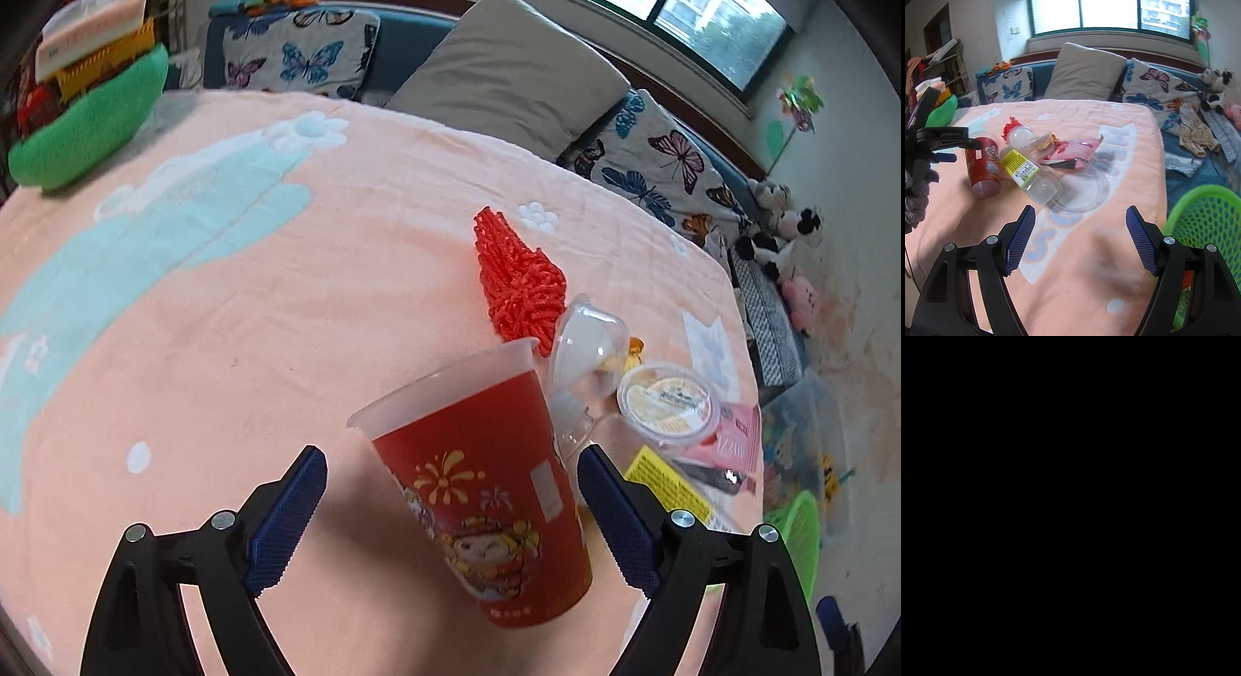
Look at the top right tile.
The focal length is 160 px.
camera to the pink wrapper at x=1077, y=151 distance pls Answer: Approx. 0.26 metres
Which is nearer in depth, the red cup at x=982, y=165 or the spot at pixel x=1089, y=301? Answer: The spot at pixel x=1089, y=301
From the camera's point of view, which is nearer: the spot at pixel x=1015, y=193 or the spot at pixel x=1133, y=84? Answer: The spot at pixel x=1015, y=193
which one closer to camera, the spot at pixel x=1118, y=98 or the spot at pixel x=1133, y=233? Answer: The spot at pixel x=1133, y=233
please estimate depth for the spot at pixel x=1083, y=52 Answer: Approx. 0.92 metres
